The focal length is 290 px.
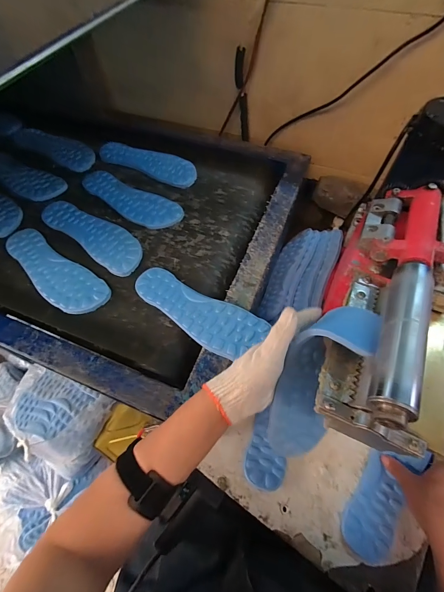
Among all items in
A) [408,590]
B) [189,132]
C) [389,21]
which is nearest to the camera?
[408,590]

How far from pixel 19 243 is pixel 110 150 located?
0.979 ft

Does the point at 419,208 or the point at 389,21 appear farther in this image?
the point at 389,21

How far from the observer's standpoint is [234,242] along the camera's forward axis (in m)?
0.540

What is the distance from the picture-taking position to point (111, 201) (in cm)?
58.4

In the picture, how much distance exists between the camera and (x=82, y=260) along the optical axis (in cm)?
51.3

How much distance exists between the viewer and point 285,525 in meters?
0.408

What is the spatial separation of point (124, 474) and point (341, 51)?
0.686m

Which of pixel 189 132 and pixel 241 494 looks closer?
pixel 241 494

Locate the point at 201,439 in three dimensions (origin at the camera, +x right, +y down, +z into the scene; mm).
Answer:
(-21, 149, 302)

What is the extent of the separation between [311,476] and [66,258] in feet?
1.759

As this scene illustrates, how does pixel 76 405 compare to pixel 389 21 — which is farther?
pixel 76 405

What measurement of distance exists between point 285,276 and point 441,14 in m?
0.434

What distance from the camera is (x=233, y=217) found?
1.834ft

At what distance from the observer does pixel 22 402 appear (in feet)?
2.387

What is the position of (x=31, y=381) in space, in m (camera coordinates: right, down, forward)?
(-0.481, 0.215, 0.737)

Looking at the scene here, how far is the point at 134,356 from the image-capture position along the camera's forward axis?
0.429m

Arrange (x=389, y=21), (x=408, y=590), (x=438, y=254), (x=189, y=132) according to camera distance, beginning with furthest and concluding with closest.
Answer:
(x=189, y=132) > (x=389, y=21) > (x=408, y=590) > (x=438, y=254)

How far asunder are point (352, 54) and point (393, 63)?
67 mm

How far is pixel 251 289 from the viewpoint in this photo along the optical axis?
1.538 feet

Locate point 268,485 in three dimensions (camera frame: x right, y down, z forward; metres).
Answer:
(0.066, 0.272, 0.419)

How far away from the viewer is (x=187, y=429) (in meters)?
0.295

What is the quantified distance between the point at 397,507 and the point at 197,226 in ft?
1.743
